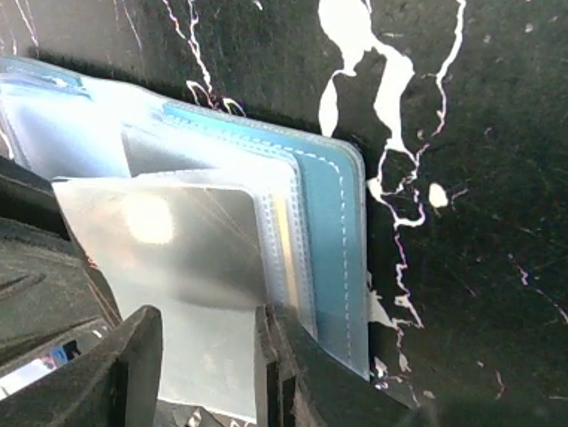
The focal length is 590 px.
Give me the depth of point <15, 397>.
about 82 mm
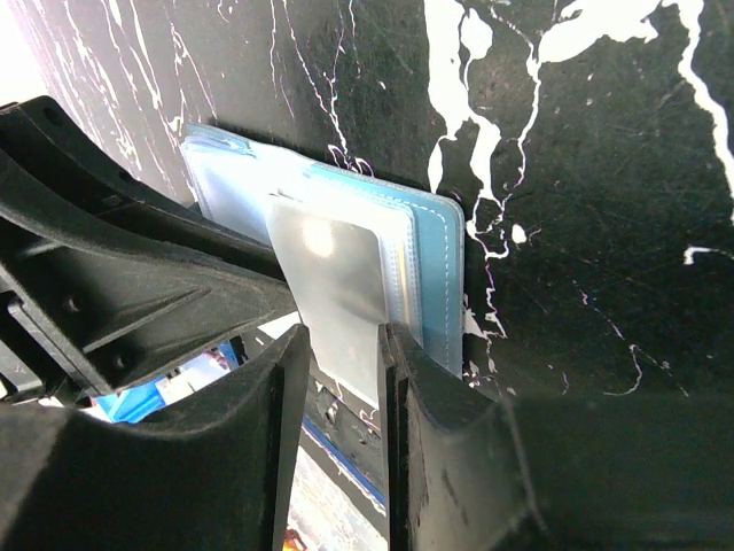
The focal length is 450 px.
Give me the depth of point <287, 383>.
about 102 mm
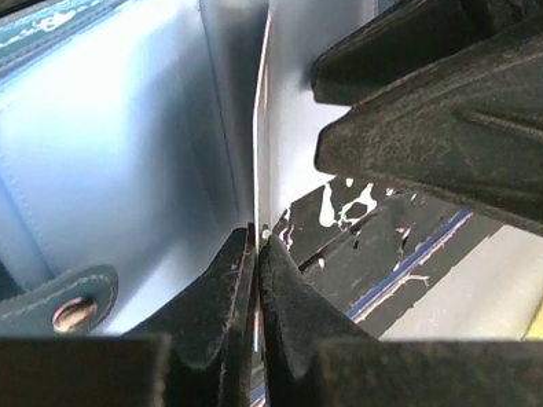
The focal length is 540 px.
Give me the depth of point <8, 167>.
about 103 mm
